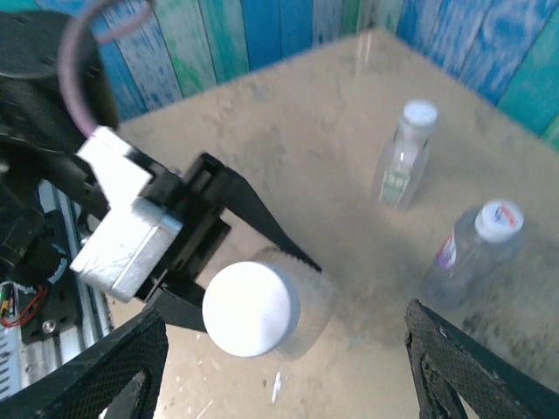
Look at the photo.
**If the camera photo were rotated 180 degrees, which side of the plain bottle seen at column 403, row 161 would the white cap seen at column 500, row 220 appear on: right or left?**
left

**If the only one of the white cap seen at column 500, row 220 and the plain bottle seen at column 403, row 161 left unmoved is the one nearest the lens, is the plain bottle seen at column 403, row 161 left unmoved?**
no

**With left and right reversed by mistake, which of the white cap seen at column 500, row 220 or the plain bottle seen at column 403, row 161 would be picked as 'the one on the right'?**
the plain bottle

